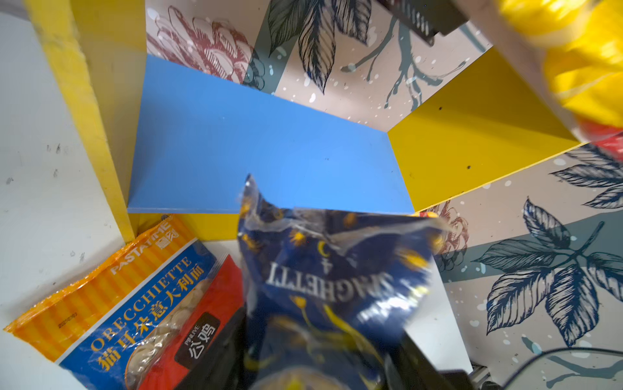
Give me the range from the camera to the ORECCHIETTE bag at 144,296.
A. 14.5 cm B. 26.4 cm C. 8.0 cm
B
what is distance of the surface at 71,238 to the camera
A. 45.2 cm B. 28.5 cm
B
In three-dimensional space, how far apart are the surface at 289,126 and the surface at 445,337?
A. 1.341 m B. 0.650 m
B
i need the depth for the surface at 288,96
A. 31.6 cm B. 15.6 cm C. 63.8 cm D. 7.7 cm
C
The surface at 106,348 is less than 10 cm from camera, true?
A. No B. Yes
A
